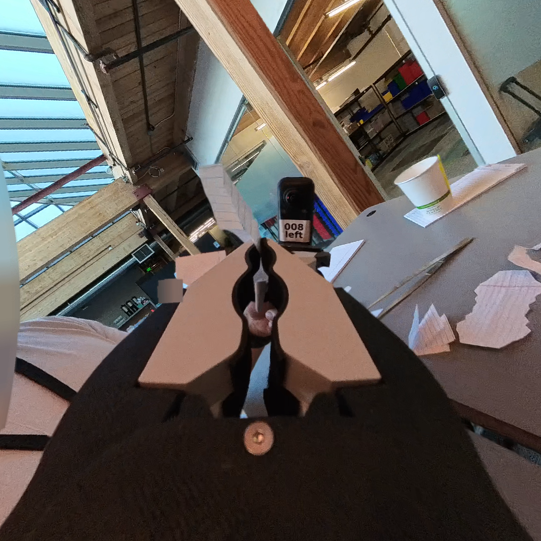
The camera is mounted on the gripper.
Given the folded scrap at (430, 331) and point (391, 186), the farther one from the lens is point (391, 186).
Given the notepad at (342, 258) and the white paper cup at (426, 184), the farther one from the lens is the notepad.
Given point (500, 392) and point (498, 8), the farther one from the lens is point (498, 8).
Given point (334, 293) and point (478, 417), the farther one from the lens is point (478, 417).
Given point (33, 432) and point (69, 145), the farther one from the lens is point (69, 145).
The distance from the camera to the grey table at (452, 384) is 277 millimetres.
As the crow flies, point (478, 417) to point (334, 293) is 256 millimetres.
